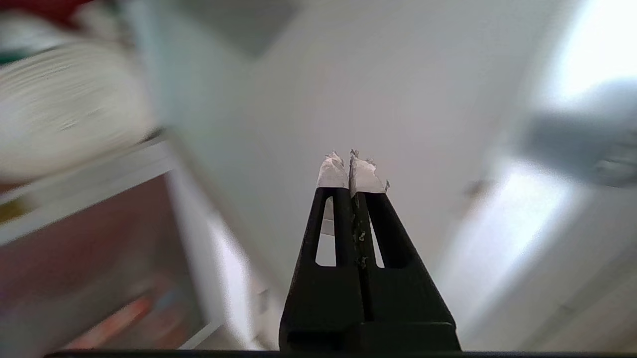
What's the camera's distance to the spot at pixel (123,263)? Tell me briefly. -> I'd say 0.714 m.
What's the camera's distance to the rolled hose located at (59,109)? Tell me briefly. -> I'd say 0.519 m.
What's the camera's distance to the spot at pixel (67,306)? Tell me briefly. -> I'd say 0.658 m.
